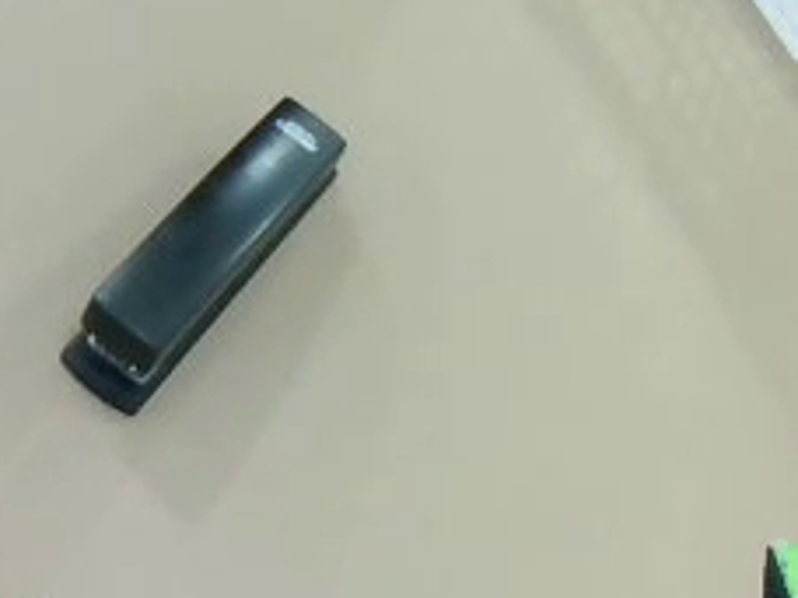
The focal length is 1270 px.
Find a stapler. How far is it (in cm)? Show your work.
Location: (208, 253)
Endpoints: (88, 385), (316, 115)
Span in pixels = √((316 - 88)² + (385 - 115)²) = 353 px
Physical span ≈ 11.9 cm
Distance from the camera = focal length × physical span / span in pixels = 1270 × 11.9 / 353 = 42.8 cm
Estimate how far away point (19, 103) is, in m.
0.458
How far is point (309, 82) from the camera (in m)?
0.483
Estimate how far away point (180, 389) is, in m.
0.433
